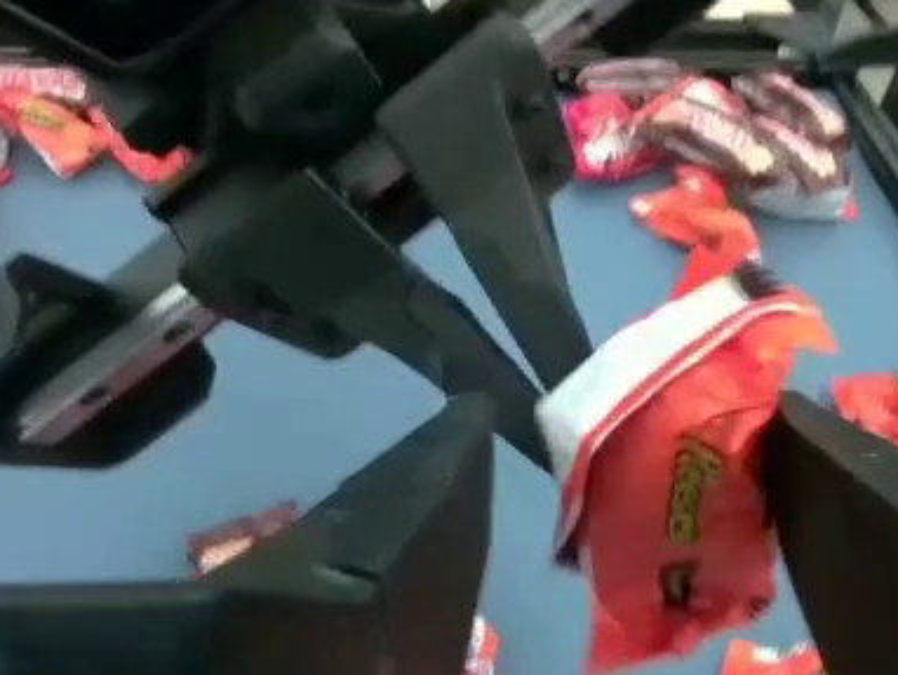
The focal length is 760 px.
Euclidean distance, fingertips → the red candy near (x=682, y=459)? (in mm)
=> 16 mm
